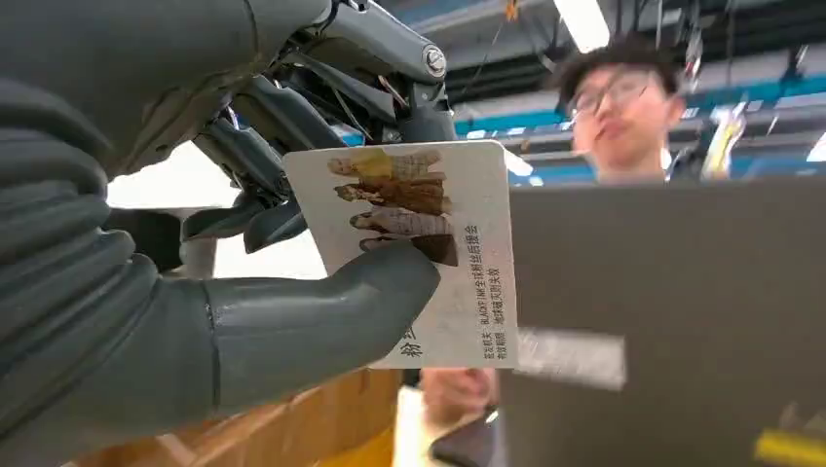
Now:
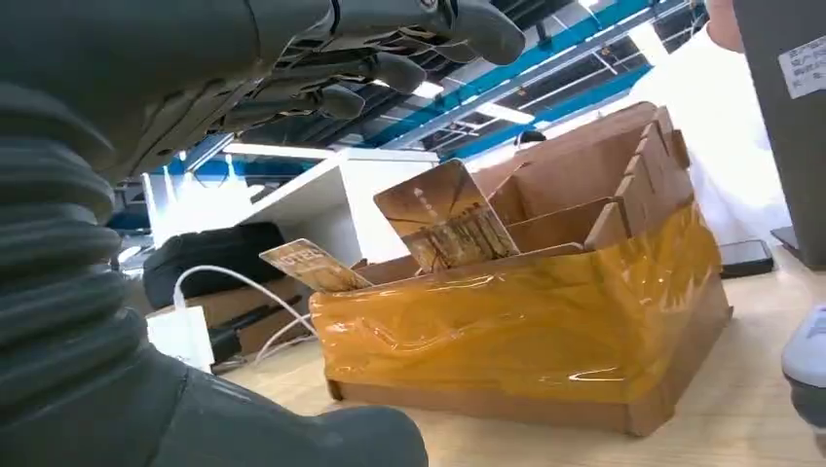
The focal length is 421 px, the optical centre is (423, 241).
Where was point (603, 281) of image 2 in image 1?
out of view
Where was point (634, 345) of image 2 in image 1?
out of view
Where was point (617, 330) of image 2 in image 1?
out of view
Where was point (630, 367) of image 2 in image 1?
out of view
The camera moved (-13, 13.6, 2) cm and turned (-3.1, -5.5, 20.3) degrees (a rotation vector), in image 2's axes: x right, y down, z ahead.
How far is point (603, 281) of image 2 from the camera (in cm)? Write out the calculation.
In image 1: out of view, so can't triangulate
Estimated depth ≈ 14.2 cm
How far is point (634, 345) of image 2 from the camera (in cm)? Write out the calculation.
In image 1: out of view, so can't triangulate
Estimated depth ≈ 14.4 cm
